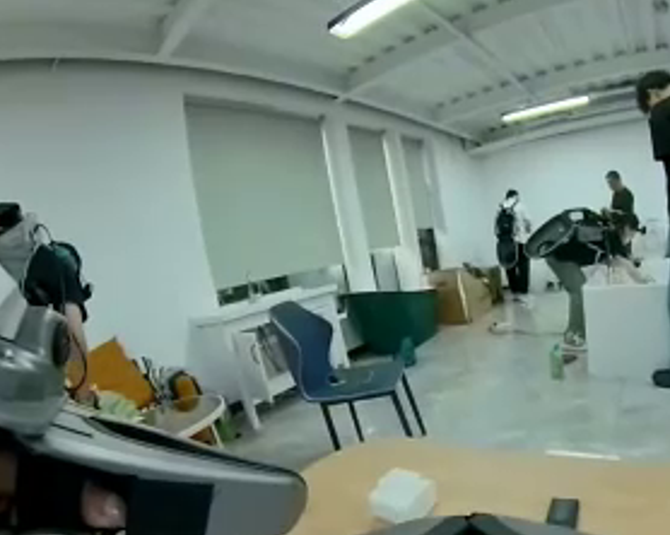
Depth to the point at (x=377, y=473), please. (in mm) 740 millimetres
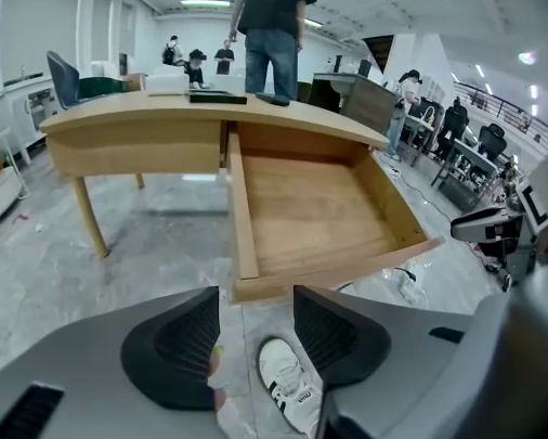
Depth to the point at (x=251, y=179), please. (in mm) 289 millimetres
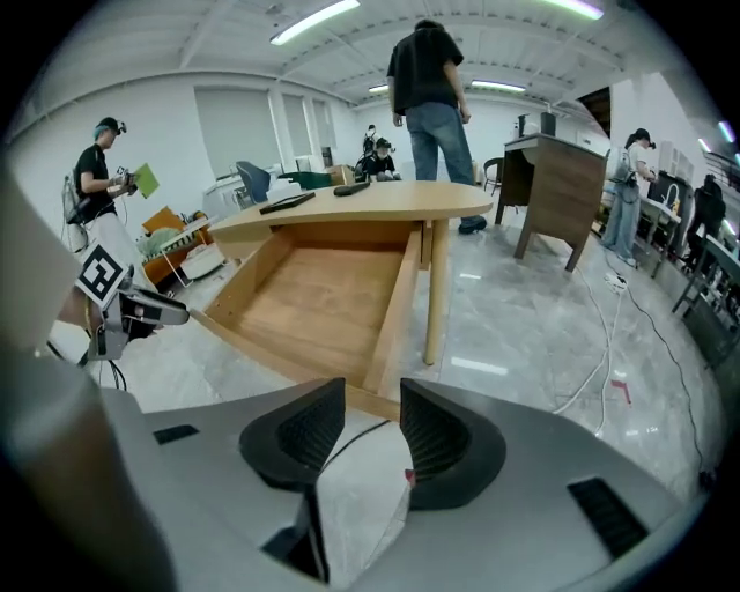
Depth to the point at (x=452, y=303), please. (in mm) 692 millimetres
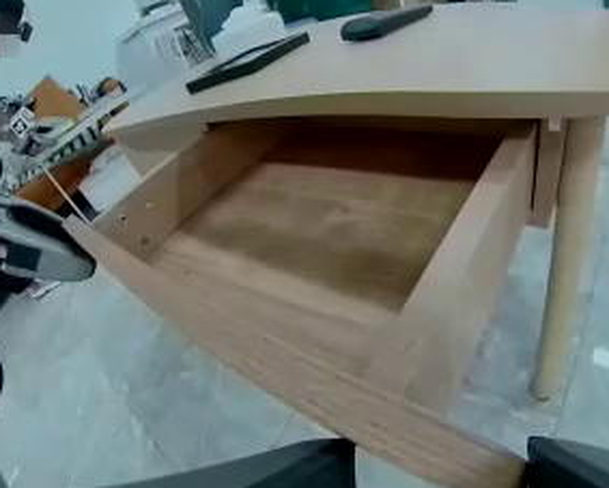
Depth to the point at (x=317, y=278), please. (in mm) 193 millimetres
